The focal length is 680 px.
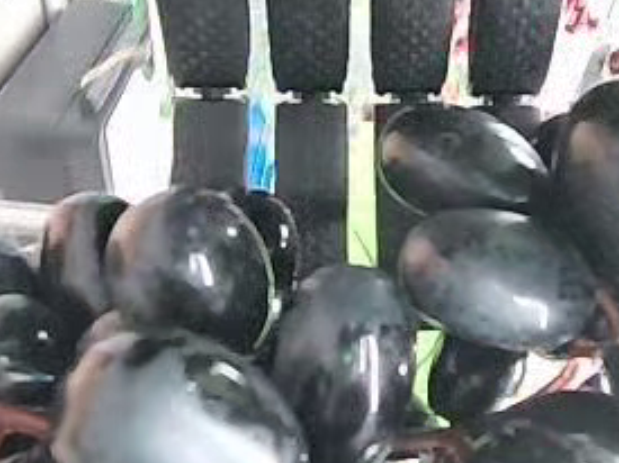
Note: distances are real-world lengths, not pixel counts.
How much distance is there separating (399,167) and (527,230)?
2.1 cm

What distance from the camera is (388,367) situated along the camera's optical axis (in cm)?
7.2

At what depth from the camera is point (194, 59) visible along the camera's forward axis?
4.26 inches

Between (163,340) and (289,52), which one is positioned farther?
(289,52)

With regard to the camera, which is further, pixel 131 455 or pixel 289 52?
pixel 289 52

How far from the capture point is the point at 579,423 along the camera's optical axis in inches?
3.24

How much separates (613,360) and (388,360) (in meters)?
0.03

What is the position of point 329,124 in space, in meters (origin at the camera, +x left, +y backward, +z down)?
(-0.004, -0.112, -0.018)

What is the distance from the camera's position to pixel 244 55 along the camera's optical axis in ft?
0.35

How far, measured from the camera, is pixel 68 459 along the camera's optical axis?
2.46 inches

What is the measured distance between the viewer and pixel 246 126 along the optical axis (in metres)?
0.12

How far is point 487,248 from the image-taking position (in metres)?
0.08

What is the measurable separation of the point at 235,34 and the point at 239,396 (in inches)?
2.49

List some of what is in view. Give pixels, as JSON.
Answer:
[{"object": "berries", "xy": [178, 387]}]

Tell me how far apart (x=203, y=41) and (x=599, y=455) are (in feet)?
0.26

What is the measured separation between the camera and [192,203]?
0.07m

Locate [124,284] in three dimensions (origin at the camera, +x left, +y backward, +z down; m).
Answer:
(0.019, -0.073, 0.005)
